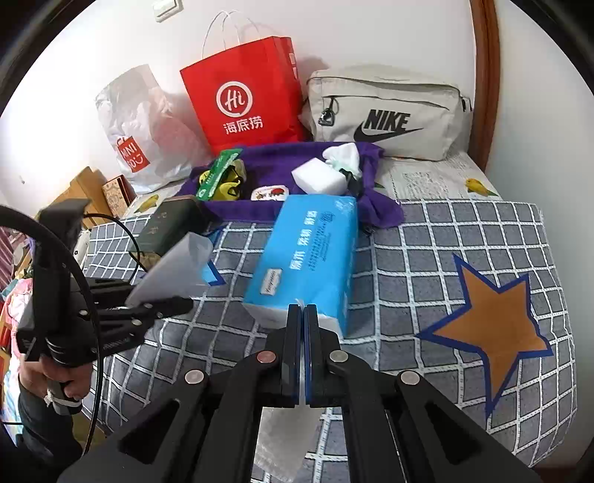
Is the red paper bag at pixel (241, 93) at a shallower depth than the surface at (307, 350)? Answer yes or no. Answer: no
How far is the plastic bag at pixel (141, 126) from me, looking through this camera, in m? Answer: 0.357 meters
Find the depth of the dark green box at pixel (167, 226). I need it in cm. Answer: 28.8 centimeters
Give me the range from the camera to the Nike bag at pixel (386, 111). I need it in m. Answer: 0.358 meters
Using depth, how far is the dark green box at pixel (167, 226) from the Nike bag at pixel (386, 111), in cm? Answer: 43.2 centimeters
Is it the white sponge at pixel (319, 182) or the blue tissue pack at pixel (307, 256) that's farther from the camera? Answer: the white sponge
